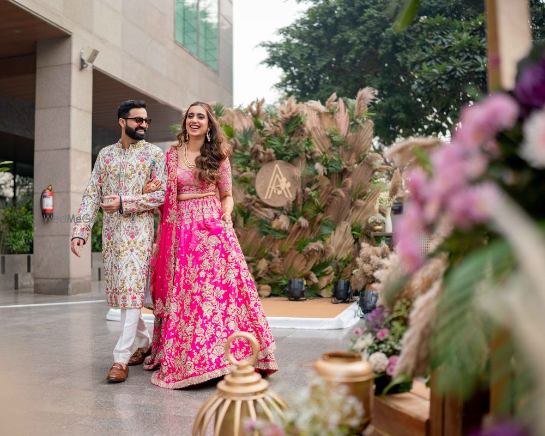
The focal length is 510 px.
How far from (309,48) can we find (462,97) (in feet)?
19.8

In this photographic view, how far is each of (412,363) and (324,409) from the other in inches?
10.1

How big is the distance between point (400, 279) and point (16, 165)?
14.8m

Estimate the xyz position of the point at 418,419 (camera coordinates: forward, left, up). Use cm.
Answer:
(149, -42, -58)

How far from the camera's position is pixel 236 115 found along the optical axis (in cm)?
844

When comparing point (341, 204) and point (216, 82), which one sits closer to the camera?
point (341, 204)

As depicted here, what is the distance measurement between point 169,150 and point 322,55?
14.2 m

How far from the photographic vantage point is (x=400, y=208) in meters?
8.89

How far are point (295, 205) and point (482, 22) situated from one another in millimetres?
8300

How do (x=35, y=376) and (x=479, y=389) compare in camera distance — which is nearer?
(x=479, y=389)

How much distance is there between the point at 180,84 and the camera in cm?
1379

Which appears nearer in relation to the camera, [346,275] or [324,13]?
[346,275]

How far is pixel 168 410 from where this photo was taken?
109 inches

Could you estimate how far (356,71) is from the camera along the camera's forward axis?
659 inches

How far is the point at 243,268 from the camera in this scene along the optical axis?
354 cm

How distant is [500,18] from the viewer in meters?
1.22

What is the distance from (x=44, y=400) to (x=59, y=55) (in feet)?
26.8

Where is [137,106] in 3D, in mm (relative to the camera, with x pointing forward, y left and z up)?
(3742, 985, 814)

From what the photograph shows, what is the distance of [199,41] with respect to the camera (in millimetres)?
15242

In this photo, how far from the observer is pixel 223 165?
3.83 meters

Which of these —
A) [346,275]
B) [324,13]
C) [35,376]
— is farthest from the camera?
[324,13]

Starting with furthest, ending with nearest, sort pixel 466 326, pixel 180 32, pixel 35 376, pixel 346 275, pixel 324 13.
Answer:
1. pixel 324 13
2. pixel 180 32
3. pixel 346 275
4. pixel 35 376
5. pixel 466 326

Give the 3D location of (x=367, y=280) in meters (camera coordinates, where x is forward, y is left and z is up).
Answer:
(6.39, -1.18, -0.78)
